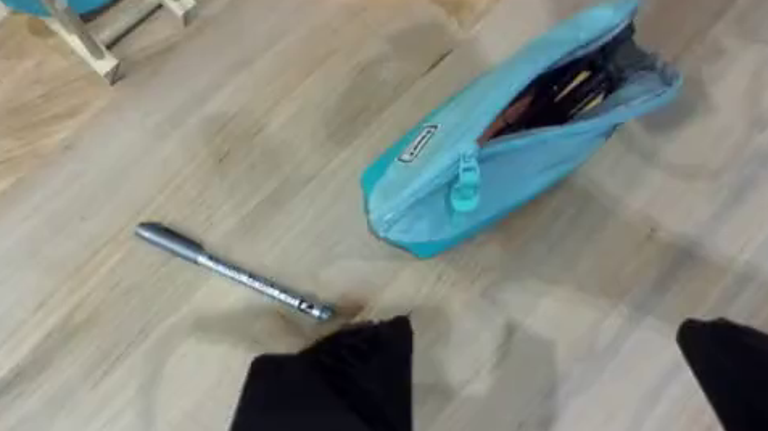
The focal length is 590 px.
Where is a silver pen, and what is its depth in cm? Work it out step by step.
Position in the image: (232, 270)
Edge pixels: (138, 225), (333, 317)
Apparent size = √((333 − 138)² + (317 − 225)²) = 216 px
Physical size ≈ 14.3 cm
Depth = focal length × physical size ÷ apparent size = 590 × 14.3 ÷ 216 = 39.1 cm
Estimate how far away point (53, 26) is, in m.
0.400
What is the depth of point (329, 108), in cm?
43.0
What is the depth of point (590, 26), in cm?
37.5
